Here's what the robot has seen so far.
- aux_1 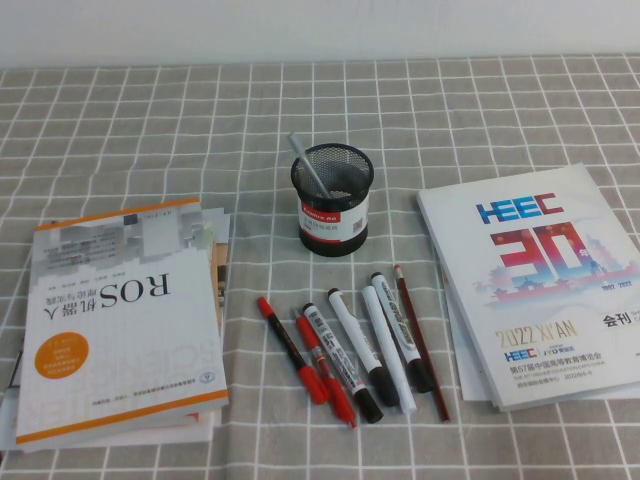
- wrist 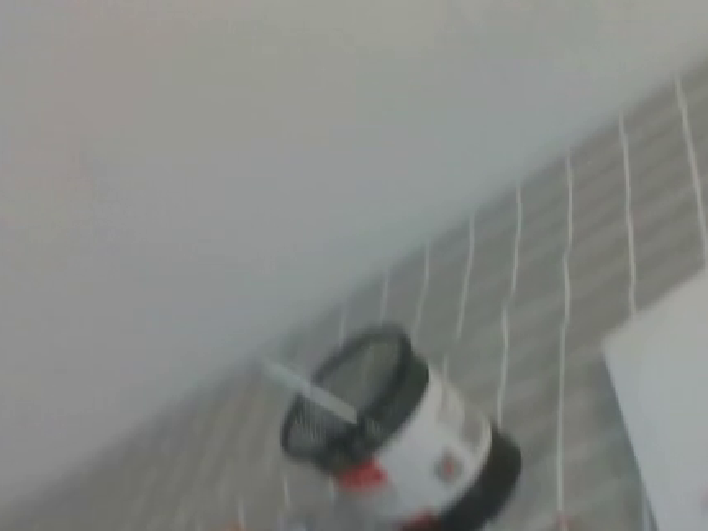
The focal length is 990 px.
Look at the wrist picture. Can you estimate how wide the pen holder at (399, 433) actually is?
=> 7.9 cm
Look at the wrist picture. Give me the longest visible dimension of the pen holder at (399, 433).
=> 12.4 cm
